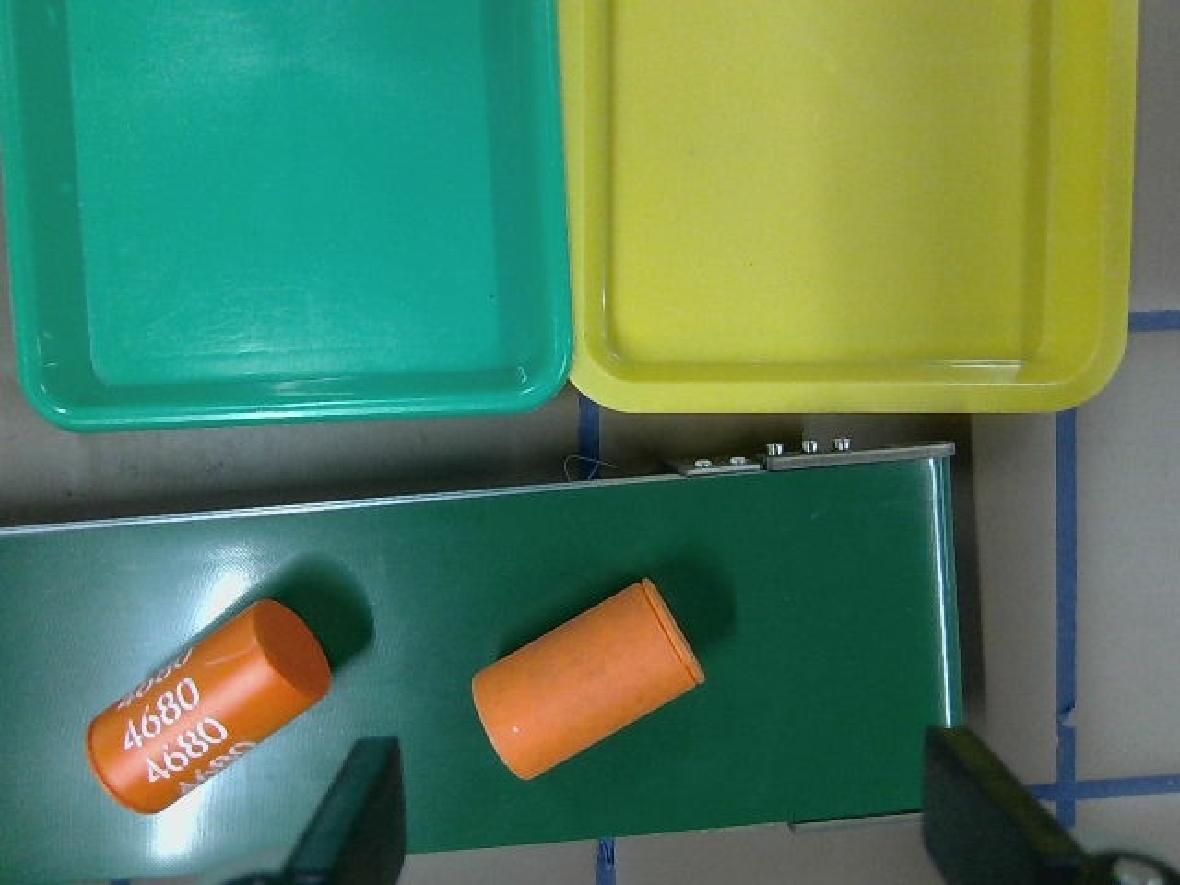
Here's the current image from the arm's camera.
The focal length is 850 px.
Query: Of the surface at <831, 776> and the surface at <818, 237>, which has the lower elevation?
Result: the surface at <818, 237>
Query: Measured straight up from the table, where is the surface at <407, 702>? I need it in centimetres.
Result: 6.6 cm
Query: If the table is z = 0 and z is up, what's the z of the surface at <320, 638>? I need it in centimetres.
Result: 6.5 cm
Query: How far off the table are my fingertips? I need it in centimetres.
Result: 26.4 cm
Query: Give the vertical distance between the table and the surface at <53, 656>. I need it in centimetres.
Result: 6.6 cm
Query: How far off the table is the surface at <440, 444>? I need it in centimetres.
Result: 0.0 cm
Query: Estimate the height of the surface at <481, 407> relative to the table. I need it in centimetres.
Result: 3.3 cm
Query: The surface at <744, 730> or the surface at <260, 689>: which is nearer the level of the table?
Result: the surface at <744, 730>
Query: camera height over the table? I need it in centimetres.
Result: 41.8 cm
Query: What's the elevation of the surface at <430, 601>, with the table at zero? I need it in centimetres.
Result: 6.6 cm
